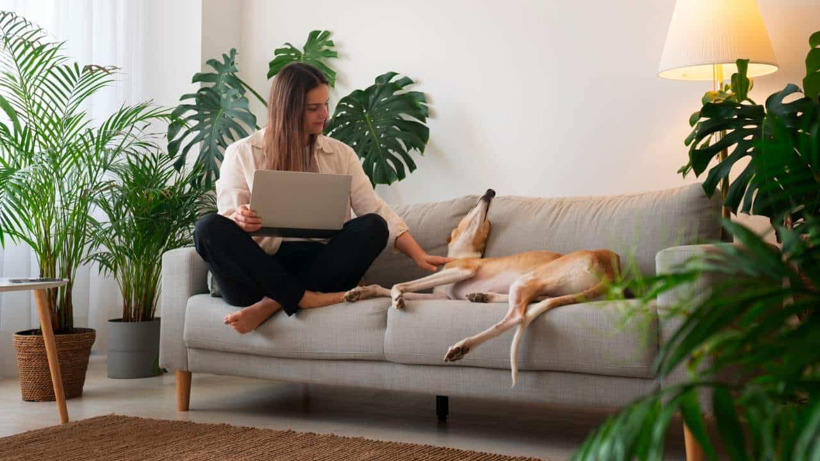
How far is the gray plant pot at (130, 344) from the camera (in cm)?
359.0
